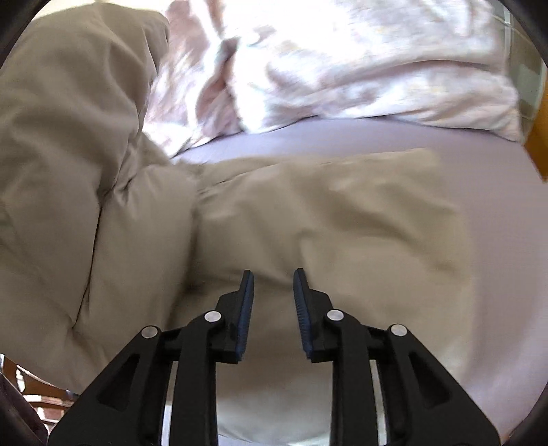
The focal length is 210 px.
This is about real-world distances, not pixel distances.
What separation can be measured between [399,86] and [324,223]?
267mm

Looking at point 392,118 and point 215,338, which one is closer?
point 215,338

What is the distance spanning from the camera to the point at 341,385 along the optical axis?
1.69 inches

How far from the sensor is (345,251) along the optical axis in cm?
13.8

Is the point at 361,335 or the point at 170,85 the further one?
the point at 170,85

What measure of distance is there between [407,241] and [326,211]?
6.9 cm

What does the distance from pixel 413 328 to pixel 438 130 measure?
0.811ft

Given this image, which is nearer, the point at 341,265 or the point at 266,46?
the point at 341,265

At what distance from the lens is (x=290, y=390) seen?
89 mm

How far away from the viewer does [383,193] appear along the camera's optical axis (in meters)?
0.15

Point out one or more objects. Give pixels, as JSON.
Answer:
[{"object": "sheet", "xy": [497, 240]}]

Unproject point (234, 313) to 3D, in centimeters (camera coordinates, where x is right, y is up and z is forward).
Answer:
(-1.5, -3.6, 7.8)

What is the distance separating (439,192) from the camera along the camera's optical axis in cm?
15.1

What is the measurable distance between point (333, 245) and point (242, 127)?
0.904 ft

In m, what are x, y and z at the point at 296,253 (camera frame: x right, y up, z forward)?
(0.014, -0.019, 0.131)

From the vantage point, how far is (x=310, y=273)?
12.9cm

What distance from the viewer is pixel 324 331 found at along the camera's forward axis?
0.225 ft

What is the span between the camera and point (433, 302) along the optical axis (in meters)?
0.11
